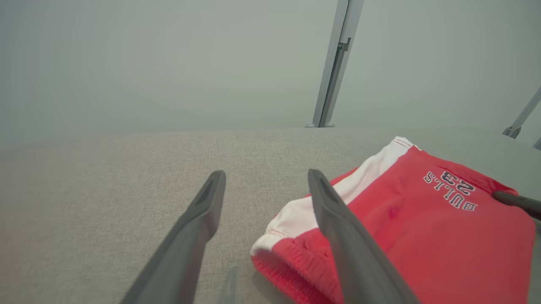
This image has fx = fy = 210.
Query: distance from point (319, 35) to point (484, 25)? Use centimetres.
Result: 57.0 cm
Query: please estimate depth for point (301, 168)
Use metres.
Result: 0.266 m
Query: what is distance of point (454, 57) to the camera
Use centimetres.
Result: 66.7 cm
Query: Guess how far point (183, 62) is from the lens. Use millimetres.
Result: 519 mm
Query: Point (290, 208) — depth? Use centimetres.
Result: 17.6 cm
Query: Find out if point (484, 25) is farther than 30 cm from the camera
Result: Yes
